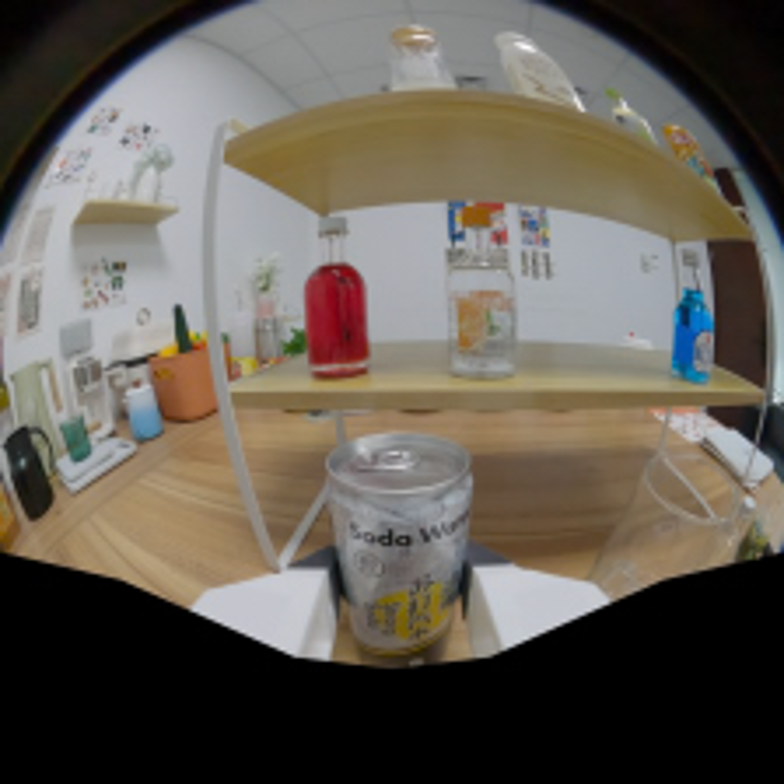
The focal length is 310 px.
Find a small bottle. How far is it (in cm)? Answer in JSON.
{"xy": [481, 285], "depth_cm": 14.4}
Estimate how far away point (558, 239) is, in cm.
160.4
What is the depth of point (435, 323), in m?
1.916
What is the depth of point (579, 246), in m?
1.586
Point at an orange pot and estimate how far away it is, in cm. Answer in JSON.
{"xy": [183, 386], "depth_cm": 53.5}
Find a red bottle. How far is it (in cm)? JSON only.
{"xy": [337, 313], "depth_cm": 16.6}
